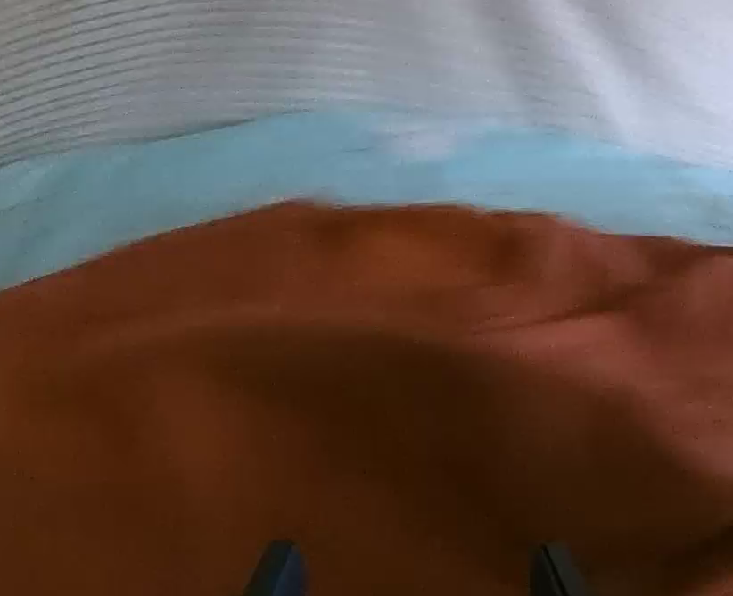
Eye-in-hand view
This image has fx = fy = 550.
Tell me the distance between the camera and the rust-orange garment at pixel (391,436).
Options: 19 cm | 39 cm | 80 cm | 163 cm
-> 19 cm
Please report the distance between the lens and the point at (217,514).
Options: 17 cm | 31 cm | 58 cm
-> 17 cm
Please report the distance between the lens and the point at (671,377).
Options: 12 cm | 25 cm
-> 25 cm
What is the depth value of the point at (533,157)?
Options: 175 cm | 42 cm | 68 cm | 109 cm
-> 42 cm
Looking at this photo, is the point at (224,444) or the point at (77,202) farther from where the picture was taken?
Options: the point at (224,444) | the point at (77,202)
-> the point at (77,202)
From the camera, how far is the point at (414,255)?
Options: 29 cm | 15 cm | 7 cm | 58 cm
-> 29 cm
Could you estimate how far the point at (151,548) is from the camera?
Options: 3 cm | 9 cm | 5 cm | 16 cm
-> 16 cm
